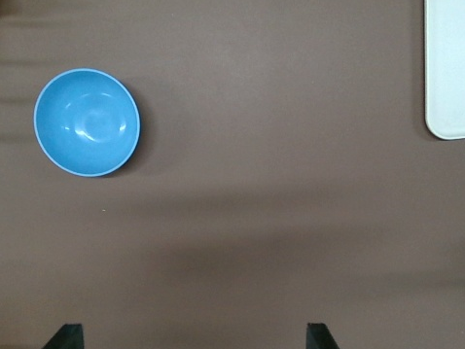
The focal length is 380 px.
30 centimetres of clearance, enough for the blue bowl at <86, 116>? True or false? True
